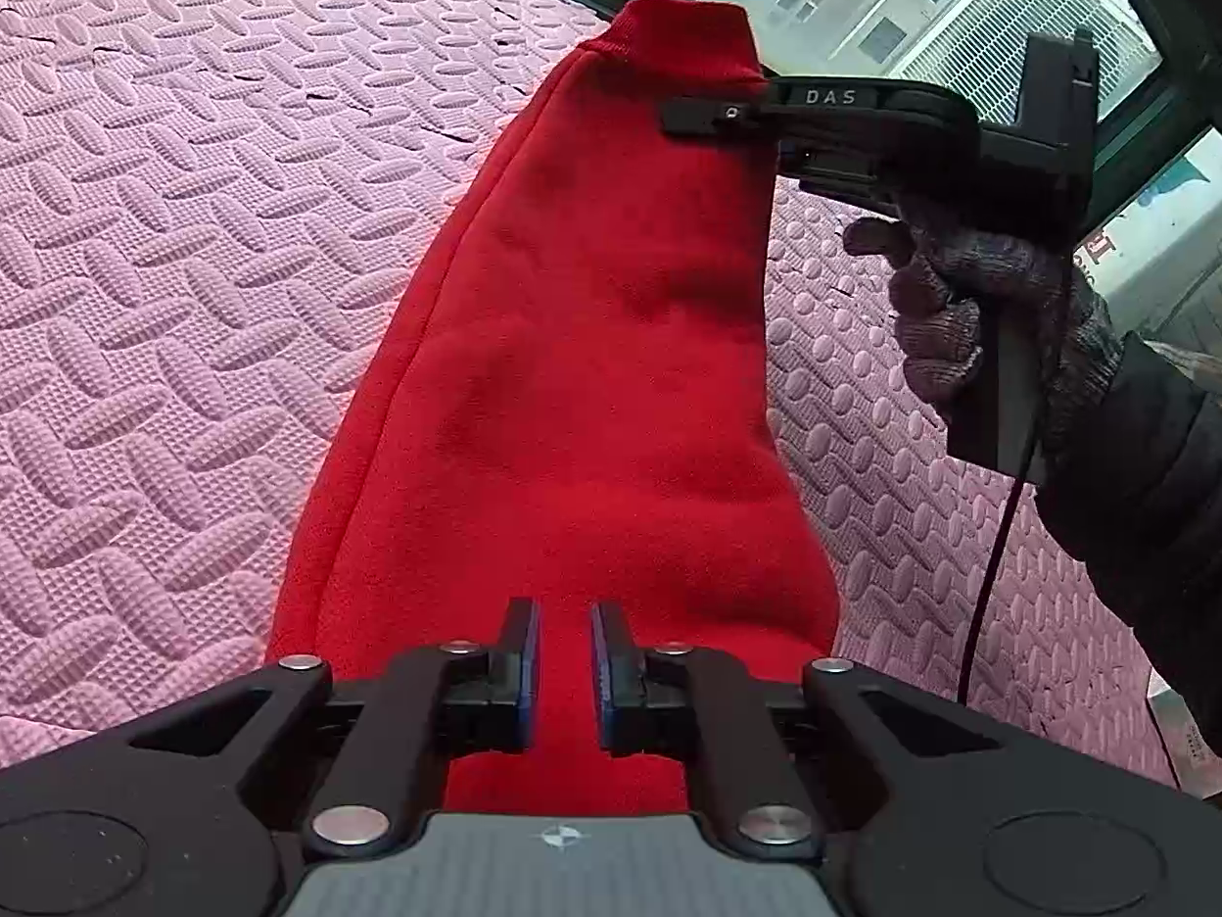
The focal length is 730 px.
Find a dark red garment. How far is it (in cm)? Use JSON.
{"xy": [557, 433], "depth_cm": 23.2}
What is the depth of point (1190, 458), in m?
0.208
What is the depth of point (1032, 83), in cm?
21.4
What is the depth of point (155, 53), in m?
0.268
